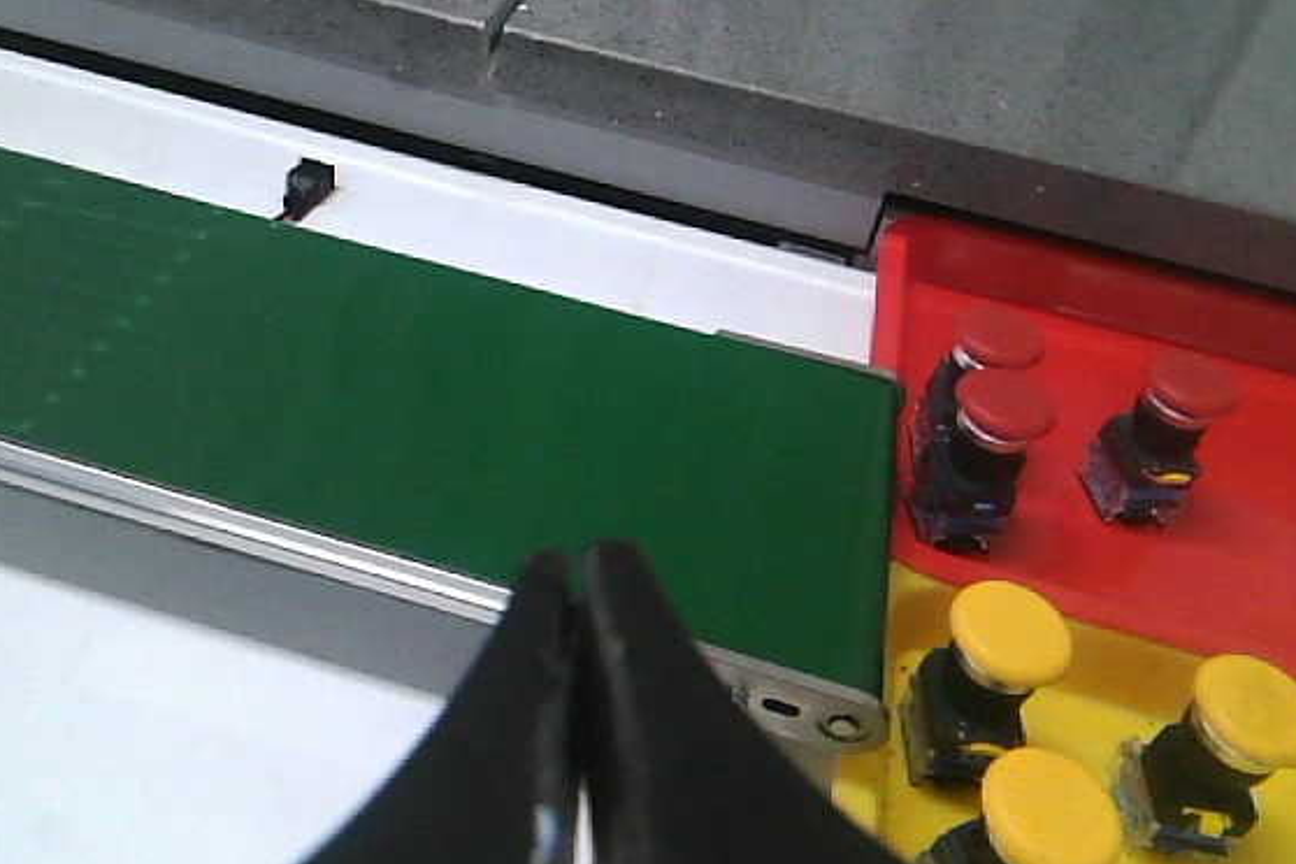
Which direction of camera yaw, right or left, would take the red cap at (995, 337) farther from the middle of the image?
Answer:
left
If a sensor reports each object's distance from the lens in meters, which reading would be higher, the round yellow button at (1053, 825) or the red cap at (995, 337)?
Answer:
the red cap
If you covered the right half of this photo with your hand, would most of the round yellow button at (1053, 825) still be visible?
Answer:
no
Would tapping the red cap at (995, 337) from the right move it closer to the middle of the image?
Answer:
yes
